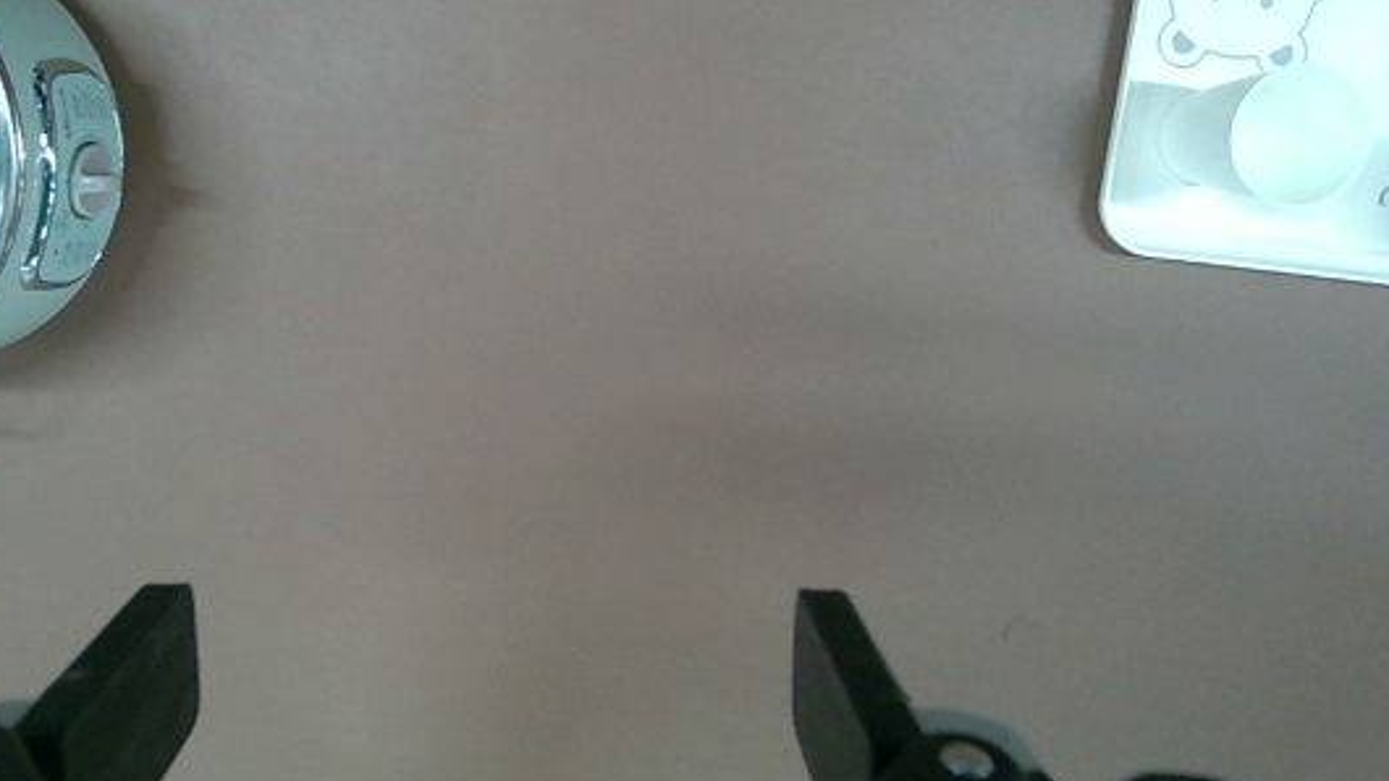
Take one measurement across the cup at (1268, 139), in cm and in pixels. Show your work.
Physical span ≈ 6.8 cm
Endpoints: (1268, 74), (1268, 203)
Span in the image = 203 − 74 = 129 px
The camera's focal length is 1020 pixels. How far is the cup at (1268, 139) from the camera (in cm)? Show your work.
Depth = focal length × physical span ÷ span in the image = 1020 × 6.8 ÷ 129 = 53.8 cm
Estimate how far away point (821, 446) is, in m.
0.643
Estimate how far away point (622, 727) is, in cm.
66.3
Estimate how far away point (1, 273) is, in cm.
49.6
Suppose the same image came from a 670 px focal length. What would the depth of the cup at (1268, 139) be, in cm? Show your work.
Depth = focal length × physical span ÷ span in the image = 670 × 6.8 ÷ 129 = 35.3 cm
